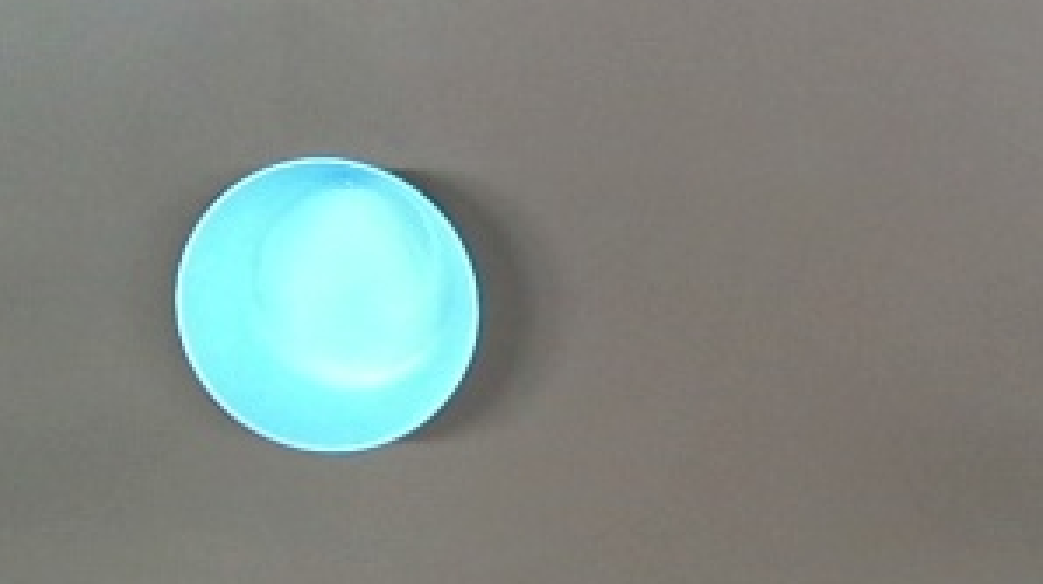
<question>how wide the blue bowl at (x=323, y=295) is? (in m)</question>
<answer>around 0.12 m</answer>
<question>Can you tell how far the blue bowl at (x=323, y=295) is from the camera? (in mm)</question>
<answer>around 576 mm</answer>
